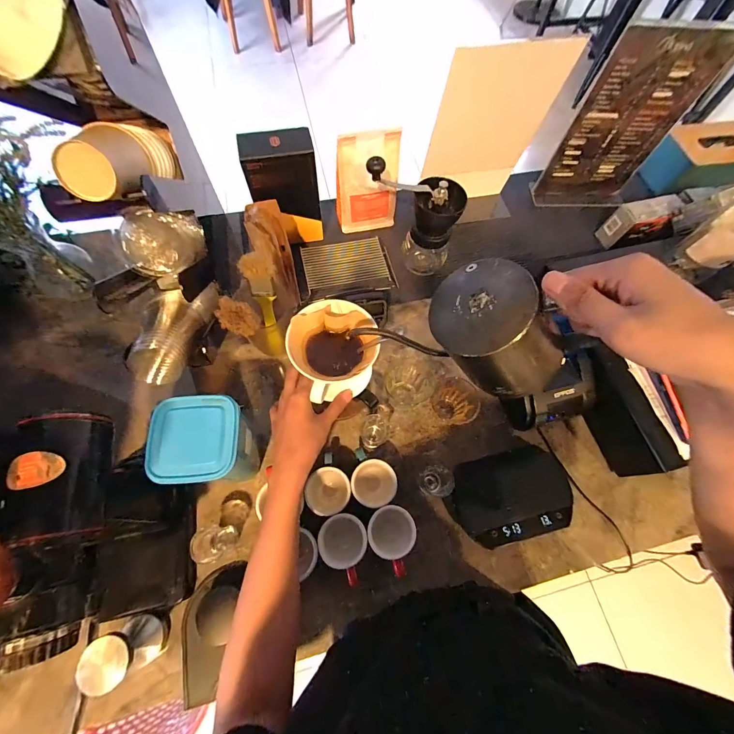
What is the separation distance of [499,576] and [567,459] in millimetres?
213

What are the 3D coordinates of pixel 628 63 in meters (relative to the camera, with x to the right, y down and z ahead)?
(0.422, -0.490, 0.538)

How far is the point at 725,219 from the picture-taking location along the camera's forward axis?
0.48 metres

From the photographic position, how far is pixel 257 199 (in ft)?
1.86

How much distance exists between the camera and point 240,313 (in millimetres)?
423

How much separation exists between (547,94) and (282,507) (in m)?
0.89

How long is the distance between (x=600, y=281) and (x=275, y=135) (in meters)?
0.51

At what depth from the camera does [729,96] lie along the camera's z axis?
1703 mm

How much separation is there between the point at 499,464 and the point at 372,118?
84.57 inches

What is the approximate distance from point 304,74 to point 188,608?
2.82 metres

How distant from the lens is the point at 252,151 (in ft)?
1.70

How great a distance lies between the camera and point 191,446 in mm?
380

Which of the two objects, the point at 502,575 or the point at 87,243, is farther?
the point at 87,243

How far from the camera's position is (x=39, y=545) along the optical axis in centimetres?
29.1

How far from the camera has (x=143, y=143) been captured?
0.41 meters

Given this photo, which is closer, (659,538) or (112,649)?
(112,649)

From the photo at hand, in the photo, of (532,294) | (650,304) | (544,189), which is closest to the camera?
(650,304)

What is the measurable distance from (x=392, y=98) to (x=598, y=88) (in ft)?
6.33

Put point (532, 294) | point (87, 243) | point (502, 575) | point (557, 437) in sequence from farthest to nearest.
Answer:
point (87, 243)
point (557, 437)
point (502, 575)
point (532, 294)

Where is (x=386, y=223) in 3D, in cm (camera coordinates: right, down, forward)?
(4.1, -30.4, 70.4)

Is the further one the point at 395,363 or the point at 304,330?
the point at 395,363

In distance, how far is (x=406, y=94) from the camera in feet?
6.82

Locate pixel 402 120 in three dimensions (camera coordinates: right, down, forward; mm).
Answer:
(196, -1373, 1850)
